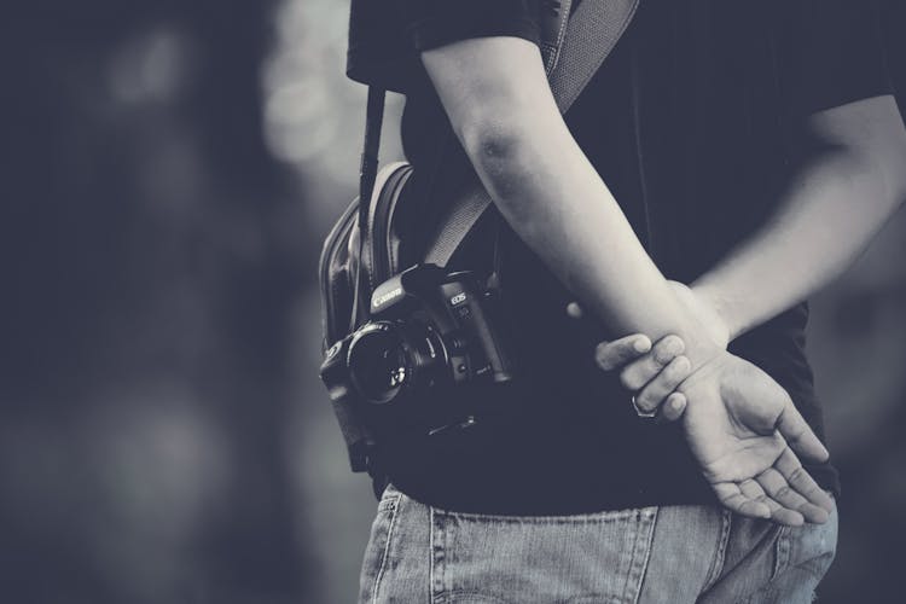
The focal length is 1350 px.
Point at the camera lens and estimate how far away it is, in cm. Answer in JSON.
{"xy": [391, 359], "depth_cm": 112.8}
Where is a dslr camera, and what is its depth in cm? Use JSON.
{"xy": [419, 352], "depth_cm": 110.9}
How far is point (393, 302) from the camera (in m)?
1.143
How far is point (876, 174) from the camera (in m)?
1.176
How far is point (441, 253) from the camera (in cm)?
115.1
